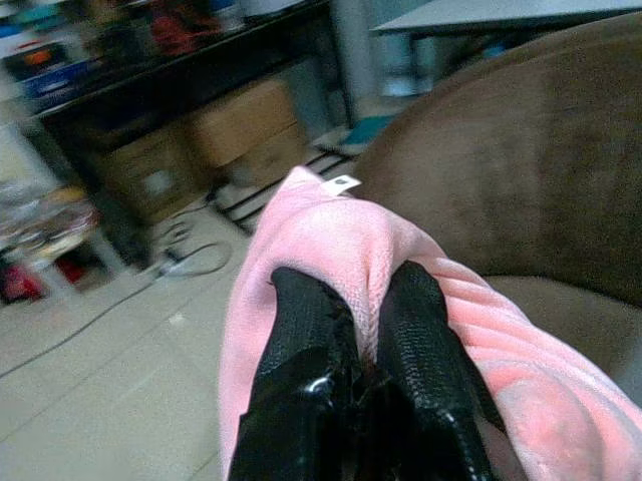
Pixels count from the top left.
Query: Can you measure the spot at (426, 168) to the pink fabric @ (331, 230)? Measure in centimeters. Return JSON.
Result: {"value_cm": 58.0}
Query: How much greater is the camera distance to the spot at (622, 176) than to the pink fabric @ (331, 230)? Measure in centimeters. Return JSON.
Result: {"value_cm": 46.4}
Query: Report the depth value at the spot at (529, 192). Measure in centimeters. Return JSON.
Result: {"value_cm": 62.2}
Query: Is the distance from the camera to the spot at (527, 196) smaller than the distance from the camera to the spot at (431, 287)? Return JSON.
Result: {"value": false}
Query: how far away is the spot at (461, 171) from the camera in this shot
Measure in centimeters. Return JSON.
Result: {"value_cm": 63.1}
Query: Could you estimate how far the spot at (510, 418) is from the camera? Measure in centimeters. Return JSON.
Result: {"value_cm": 6.6}
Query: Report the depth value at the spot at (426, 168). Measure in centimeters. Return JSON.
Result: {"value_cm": 63.0}
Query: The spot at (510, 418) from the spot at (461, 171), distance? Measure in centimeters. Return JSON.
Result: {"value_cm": 60.9}
